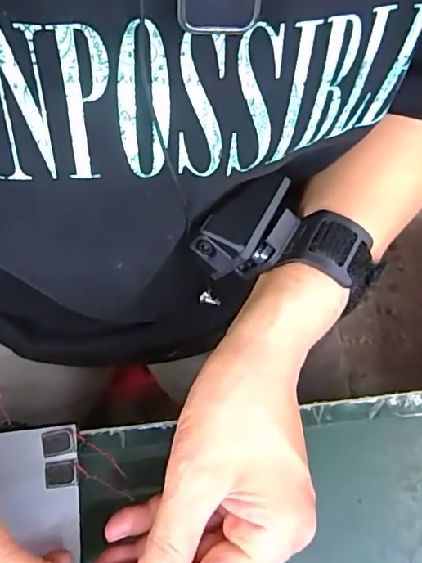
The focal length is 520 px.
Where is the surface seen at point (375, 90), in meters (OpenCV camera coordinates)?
(0.073, -0.085, 0.228)

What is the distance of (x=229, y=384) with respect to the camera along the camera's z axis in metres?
0.225

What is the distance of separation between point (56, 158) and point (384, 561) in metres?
0.259

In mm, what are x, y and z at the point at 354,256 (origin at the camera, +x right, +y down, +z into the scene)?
(72, -13, 259)

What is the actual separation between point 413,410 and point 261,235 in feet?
0.450

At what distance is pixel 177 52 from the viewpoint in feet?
0.591

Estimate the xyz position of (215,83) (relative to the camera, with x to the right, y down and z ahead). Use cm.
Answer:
(0.2, -7.3, 18.7)

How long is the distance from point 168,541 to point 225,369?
0.073m

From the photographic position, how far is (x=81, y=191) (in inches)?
8.53

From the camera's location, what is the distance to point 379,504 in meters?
0.286

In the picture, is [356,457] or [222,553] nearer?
[222,553]

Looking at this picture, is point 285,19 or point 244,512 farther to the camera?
point 244,512

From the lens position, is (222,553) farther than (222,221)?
No

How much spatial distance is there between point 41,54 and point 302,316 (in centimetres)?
15.5

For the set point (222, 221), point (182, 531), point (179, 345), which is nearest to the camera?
point (182, 531)

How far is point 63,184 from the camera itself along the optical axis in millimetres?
212

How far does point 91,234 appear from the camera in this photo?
0.238 m

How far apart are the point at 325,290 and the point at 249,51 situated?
0.118 metres

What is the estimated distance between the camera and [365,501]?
28.7 centimetres

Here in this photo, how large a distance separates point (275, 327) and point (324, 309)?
30mm

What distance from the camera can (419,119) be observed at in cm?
28.5

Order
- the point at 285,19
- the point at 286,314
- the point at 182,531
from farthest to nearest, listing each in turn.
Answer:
the point at 286,314 > the point at 182,531 > the point at 285,19

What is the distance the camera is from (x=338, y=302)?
25.7cm
